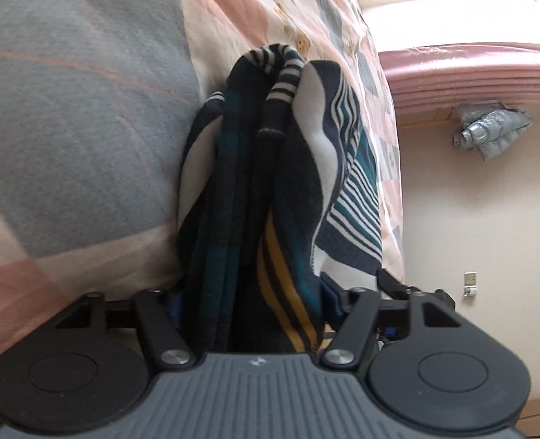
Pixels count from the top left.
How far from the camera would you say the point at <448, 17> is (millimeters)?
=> Estimated at 1308 millimeters.
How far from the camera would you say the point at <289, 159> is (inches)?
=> Estimated at 4.1 inches.
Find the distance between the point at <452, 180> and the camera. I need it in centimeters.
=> Its depth is about 178.9 centimeters.
